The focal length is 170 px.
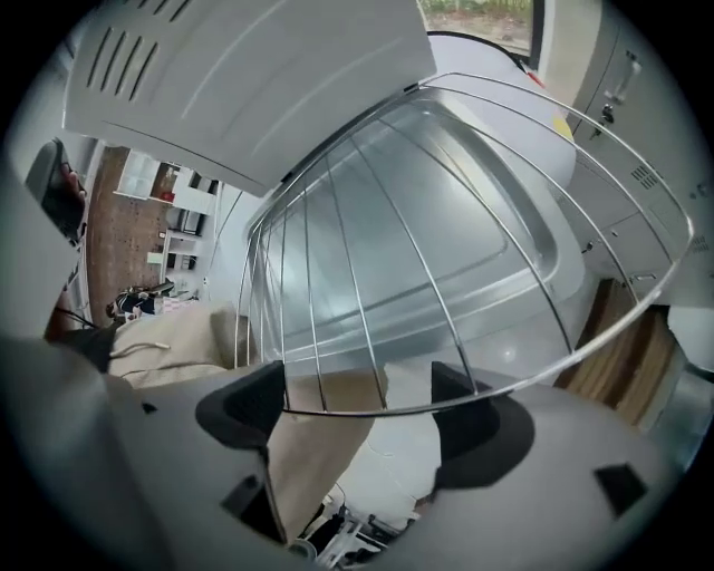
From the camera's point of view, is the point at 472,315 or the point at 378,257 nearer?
the point at 472,315

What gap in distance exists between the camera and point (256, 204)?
21.3cm

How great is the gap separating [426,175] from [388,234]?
0.06 metres

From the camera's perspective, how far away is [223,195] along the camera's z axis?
0.31 m

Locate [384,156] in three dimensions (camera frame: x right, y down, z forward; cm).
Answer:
(2.6, -11.5, 13.1)

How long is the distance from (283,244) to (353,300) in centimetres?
11.2

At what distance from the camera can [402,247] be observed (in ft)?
0.40

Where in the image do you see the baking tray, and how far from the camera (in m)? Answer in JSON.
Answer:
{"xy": [468, 211], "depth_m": 0.101}

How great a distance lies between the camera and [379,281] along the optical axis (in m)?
0.13

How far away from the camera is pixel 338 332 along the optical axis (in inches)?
5.70

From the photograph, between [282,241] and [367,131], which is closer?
[367,131]

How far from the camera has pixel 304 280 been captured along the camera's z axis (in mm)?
168

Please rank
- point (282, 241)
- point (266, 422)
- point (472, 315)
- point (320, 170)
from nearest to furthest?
1. point (266, 422)
2. point (472, 315)
3. point (320, 170)
4. point (282, 241)

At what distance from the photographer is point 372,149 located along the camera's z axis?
5.40 inches

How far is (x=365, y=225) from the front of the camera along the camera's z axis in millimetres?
138

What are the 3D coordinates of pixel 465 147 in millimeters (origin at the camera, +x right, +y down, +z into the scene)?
(87, -107, 97)

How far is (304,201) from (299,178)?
0.095ft

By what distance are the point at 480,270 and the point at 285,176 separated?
219mm
